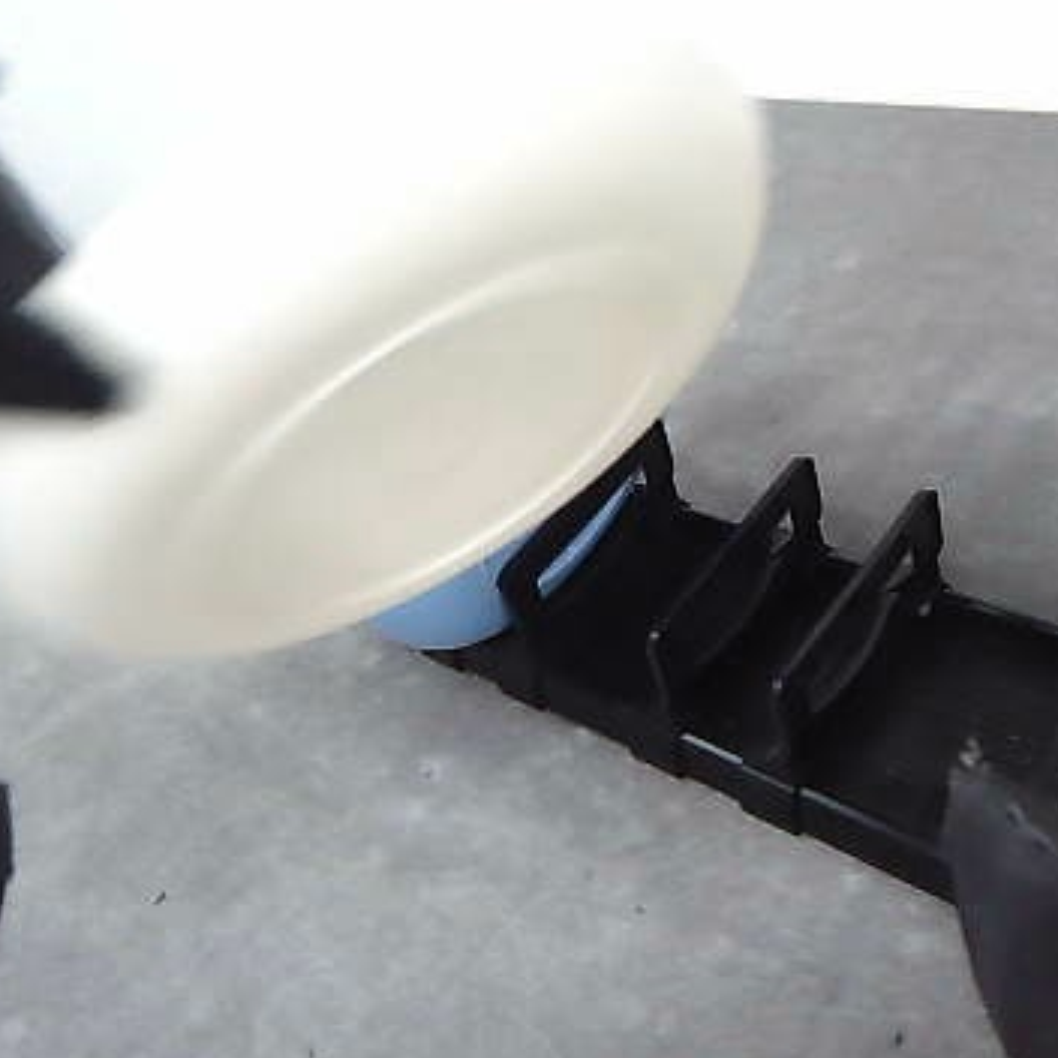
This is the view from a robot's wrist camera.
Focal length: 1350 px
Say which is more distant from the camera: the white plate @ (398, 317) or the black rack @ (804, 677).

That would be the black rack.

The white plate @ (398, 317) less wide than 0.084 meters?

No.

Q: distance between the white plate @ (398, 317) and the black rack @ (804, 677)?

approx 0.257 meters

